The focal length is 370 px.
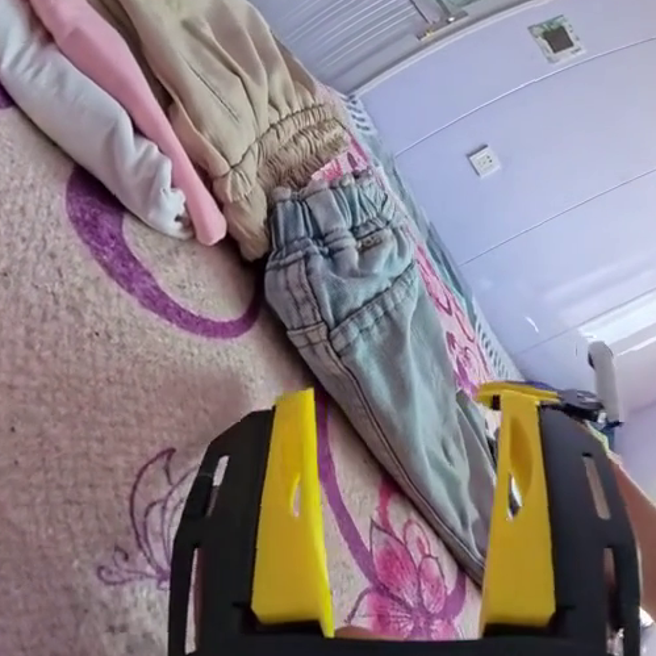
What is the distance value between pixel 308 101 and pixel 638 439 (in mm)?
2145

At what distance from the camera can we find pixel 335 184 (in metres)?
0.22

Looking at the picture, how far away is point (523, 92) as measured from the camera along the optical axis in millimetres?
1167

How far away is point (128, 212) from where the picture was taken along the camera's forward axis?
0.16 m

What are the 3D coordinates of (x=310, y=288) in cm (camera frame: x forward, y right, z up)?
(19.8, -0.9, 2.1)

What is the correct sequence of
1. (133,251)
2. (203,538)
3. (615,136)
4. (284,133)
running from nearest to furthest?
(203,538)
(133,251)
(284,133)
(615,136)

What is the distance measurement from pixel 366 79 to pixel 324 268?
4.872 ft

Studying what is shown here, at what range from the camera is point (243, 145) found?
0.19 meters

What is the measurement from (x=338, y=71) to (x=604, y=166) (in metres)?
1.14

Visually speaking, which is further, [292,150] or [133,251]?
[292,150]

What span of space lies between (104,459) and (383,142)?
1474 mm

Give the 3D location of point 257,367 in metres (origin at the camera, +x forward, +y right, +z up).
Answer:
(0.192, -0.037, -0.019)

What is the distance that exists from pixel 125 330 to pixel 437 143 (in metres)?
1.51

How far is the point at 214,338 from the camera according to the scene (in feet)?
0.56

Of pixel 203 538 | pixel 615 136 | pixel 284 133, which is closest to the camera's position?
pixel 203 538

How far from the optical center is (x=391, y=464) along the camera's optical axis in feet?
0.76

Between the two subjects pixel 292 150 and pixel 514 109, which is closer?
pixel 292 150

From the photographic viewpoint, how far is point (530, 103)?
3.853 ft

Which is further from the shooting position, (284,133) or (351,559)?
(284,133)

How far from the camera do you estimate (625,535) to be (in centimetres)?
5.3

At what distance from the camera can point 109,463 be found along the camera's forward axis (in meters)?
0.10

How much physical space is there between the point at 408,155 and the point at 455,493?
1418 millimetres

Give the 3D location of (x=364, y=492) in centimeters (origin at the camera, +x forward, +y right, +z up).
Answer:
(22.2, 2.1, -10.5)
